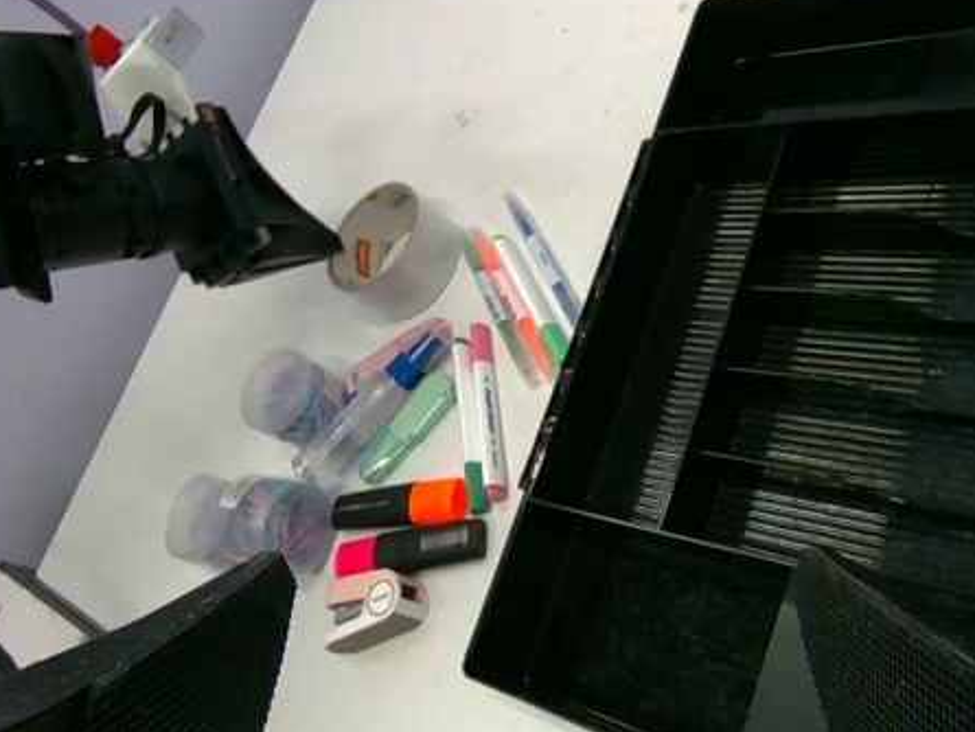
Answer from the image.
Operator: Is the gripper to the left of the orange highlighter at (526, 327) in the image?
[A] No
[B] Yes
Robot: [A] No
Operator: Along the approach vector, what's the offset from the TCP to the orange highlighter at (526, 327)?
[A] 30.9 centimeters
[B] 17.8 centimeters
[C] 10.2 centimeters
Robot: [A] 30.9 centimeters
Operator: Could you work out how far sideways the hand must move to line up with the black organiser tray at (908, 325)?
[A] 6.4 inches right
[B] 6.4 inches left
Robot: [A] 6.4 inches right
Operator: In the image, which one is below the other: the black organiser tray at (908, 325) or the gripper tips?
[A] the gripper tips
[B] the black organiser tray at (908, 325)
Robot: [A] the gripper tips
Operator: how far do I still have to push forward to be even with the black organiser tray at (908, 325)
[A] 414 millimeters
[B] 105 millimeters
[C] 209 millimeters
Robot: [C] 209 millimeters
